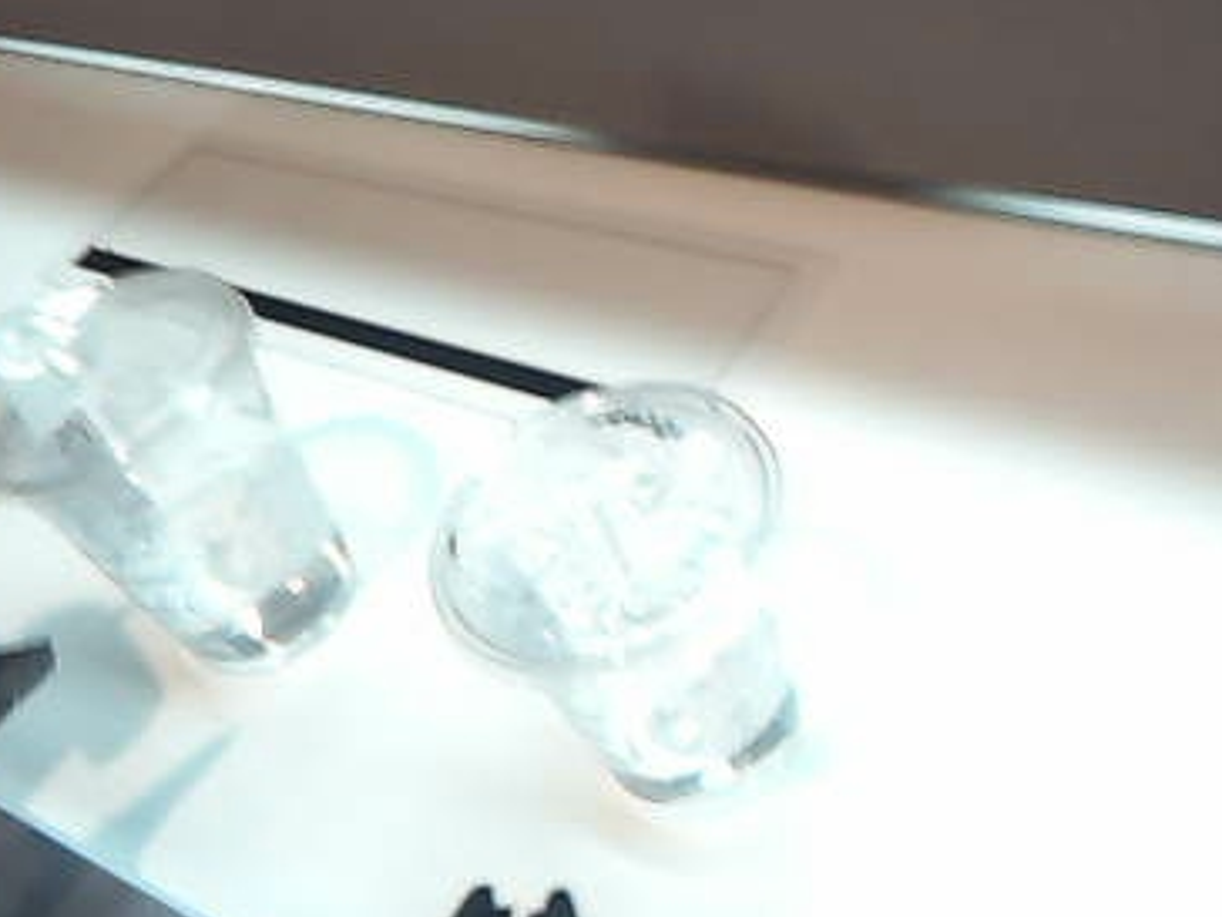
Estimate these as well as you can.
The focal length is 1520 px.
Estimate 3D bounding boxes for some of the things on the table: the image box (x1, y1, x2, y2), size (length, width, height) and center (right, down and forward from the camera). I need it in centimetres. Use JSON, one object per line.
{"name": "clear plastic cup", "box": [430, 383, 799, 799], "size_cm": [9.0, 8.0, 10.9], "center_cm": [1.3, 5.0, 43.3]}

